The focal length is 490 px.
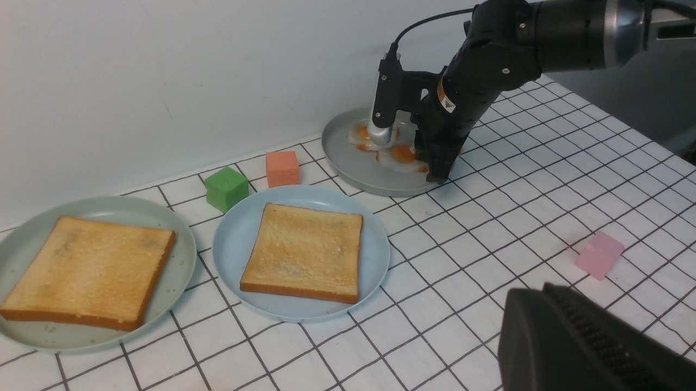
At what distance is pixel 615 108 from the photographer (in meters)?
1.235

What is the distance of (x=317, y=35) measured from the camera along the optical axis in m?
0.599

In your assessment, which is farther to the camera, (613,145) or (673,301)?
(613,145)

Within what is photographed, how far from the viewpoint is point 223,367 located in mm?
433

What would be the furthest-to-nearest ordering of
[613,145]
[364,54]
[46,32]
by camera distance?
[613,145] > [364,54] > [46,32]

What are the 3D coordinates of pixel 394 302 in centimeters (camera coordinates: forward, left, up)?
(51.0, -4.5, -10.5)

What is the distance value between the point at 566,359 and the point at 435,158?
1.537 ft

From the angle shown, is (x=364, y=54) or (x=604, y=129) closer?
(x=364, y=54)

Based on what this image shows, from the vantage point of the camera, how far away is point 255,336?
460mm

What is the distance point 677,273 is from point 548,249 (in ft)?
0.507

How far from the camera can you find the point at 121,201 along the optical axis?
21.65 inches

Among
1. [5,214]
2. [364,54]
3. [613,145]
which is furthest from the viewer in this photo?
[613,145]

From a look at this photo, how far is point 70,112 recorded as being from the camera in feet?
1.614

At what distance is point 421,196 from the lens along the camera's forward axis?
0.643 m

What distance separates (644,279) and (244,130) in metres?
0.514

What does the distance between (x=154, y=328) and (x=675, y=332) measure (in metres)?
0.530

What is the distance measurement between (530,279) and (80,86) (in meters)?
0.514

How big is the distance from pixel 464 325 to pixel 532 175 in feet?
0.998

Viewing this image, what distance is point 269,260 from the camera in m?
0.501

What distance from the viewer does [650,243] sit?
626 mm

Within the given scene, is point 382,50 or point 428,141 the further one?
point 382,50

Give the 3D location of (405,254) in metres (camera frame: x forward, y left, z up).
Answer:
(0.562, -0.063, -0.061)

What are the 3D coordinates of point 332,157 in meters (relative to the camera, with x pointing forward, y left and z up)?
(0.667, 0.025, 0.060)
